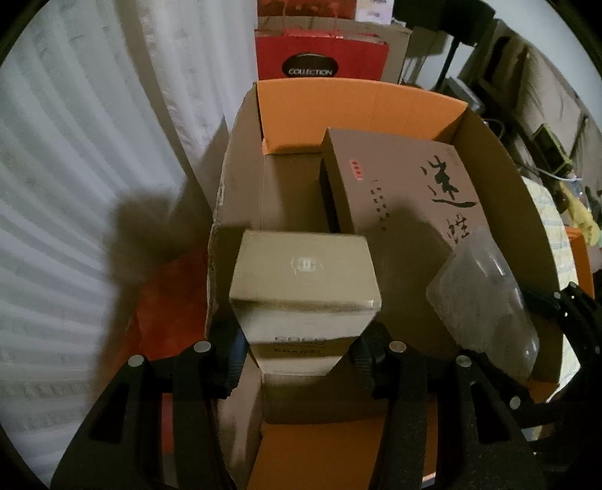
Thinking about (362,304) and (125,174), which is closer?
(362,304)

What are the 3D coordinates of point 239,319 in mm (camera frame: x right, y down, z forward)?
(-22, 28, 80)

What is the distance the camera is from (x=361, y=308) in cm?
7.2

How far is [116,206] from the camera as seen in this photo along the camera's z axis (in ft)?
0.701

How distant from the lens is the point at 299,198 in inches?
8.95

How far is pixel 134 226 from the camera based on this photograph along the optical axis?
0.244m

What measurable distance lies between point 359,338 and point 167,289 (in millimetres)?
289

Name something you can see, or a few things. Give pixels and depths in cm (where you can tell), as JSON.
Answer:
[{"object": "white curtain", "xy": [94, 151]}, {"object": "gold perfume box", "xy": [305, 290], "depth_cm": 7.2}]

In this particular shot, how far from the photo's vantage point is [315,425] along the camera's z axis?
0.454 ft

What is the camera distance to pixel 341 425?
13.6cm

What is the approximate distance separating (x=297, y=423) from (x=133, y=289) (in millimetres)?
296

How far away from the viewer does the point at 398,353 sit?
71mm

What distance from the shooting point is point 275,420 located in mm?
144

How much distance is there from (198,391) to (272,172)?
22.1cm

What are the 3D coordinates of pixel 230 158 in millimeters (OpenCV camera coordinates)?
(-43, -54, 136)

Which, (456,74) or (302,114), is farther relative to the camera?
(456,74)

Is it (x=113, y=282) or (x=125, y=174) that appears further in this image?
(x=113, y=282)

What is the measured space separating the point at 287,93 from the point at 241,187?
0.108 metres
